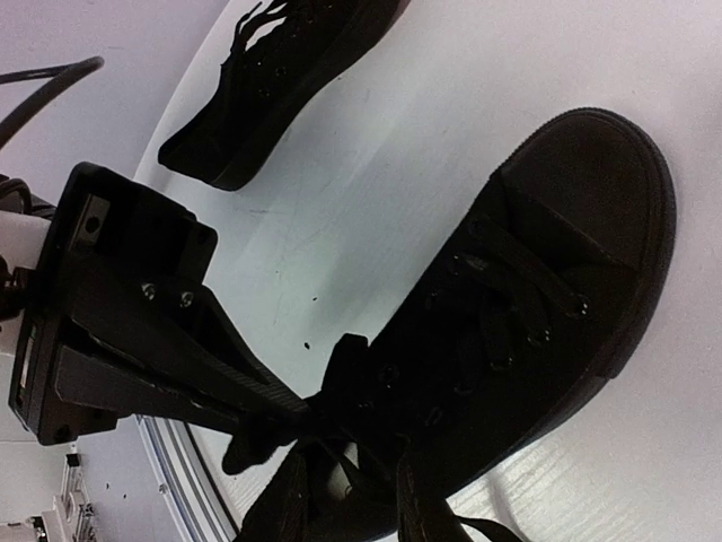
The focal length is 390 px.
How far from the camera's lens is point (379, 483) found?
0.133m

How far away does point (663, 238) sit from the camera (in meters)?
0.102

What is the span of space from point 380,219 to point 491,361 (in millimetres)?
118

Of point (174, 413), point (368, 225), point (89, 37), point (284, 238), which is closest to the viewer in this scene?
point (174, 413)

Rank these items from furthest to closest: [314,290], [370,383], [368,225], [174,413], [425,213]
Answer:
[314,290]
[368,225]
[425,213]
[370,383]
[174,413]

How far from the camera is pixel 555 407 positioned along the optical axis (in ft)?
0.408

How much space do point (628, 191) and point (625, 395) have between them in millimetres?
86

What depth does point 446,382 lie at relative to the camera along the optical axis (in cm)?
13.1

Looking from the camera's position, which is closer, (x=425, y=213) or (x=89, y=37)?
(x=425, y=213)

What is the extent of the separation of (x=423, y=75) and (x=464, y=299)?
0.157 meters

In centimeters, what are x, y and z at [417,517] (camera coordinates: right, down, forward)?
(1.3, 4.8, 6.6)

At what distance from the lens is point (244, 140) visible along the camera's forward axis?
0.278 m

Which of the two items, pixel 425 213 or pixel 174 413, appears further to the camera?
pixel 425 213

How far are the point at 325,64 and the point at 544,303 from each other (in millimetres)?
220

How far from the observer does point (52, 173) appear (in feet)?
1.548

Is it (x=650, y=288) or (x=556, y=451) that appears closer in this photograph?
(x=650, y=288)

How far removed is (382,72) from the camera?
0.787 feet

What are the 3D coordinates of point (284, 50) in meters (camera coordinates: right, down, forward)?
(-0.048, -0.155, 0.240)

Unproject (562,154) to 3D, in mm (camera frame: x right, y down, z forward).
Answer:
(75, -42, 121)

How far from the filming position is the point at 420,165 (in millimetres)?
212

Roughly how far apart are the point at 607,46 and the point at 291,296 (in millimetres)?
247

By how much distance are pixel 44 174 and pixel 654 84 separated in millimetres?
712

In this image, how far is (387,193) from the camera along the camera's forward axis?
0.224m
